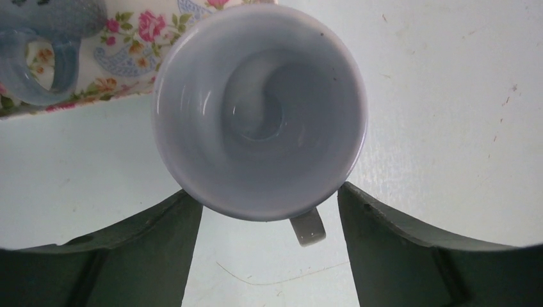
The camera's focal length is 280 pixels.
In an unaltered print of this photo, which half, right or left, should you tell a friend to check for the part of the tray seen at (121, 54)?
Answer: Left
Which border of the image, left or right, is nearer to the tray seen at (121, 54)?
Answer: Left
